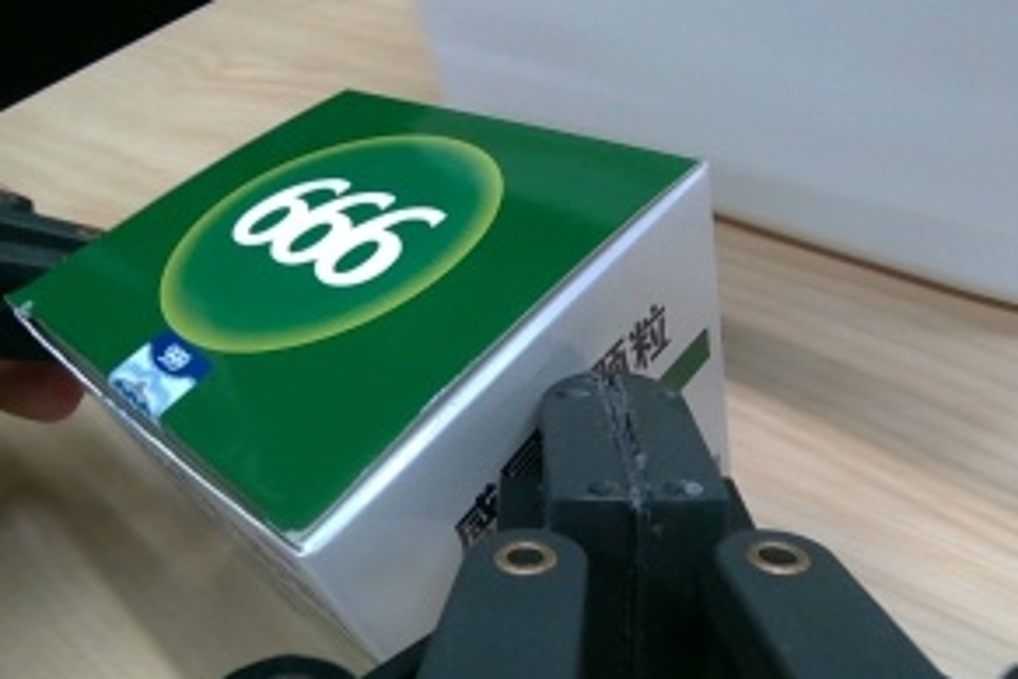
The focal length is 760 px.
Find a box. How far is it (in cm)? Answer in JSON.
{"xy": [327, 320], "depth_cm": 11.3}
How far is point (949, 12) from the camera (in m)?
0.140
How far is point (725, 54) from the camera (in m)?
0.178
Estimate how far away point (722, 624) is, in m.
0.069
